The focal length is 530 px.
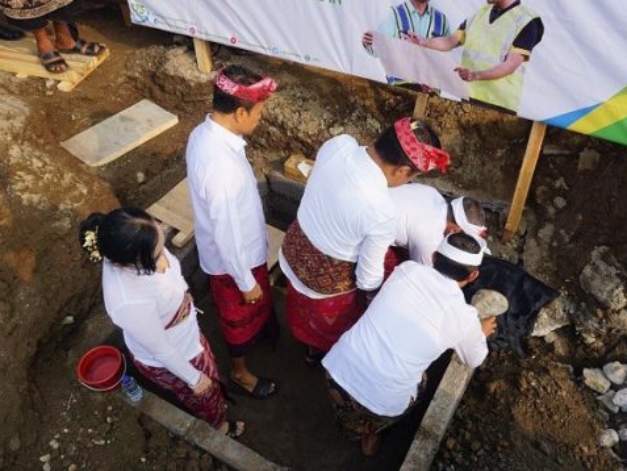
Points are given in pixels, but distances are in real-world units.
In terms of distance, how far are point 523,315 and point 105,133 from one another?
173 inches

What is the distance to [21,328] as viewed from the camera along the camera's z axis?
3.87 m

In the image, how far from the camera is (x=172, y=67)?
5.87m

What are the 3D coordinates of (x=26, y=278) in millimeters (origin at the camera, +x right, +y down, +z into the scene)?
(-2162, 323, 4131)

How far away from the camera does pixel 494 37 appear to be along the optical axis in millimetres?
3883

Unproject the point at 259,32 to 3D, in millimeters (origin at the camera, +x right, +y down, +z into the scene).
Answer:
(-510, -1938, 5078)

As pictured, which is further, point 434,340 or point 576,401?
point 576,401

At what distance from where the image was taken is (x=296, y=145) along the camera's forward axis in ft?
17.9

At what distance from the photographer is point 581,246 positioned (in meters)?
4.26

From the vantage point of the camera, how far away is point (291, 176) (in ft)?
17.1

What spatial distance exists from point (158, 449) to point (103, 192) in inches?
94.6

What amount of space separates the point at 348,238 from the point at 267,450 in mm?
2082

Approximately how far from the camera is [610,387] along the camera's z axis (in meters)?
3.86

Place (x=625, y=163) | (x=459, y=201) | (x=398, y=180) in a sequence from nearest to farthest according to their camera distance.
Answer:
(x=398, y=180) < (x=459, y=201) < (x=625, y=163)

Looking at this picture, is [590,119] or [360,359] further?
[590,119]

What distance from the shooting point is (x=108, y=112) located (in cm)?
588

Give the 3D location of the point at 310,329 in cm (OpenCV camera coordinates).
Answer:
(-2, 68, 381)

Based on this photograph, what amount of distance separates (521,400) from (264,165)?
10.6 ft

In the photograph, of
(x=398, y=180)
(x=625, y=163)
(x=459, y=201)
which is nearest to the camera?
(x=398, y=180)

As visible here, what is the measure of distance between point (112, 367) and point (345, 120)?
3109 millimetres

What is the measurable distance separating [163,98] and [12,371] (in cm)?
347

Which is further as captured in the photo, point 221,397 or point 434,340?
point 221,397

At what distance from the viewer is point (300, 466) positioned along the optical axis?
4.08 meters
